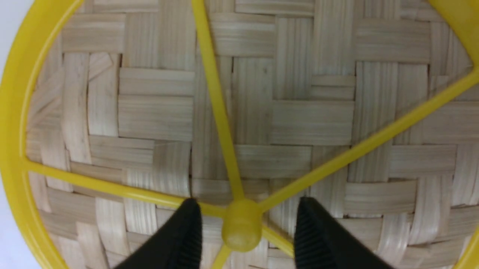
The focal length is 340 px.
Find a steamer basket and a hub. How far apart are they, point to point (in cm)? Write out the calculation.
Steamer basket: pixel (333, 70), depth ≈ 12.0 cm
Hub: pixel (241, 221), depth ≈ 12.2 cm
Gap across the image ≈ 6.3 cm
Depth gap = 12.2 − 12.0 = 0.2 cm
Distance = √(gap across the image² + depth gap²) = √(6.3² + 0.2²) = 6.3 cm
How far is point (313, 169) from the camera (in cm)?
12.8
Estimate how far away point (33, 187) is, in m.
0.141
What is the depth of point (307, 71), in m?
0.120
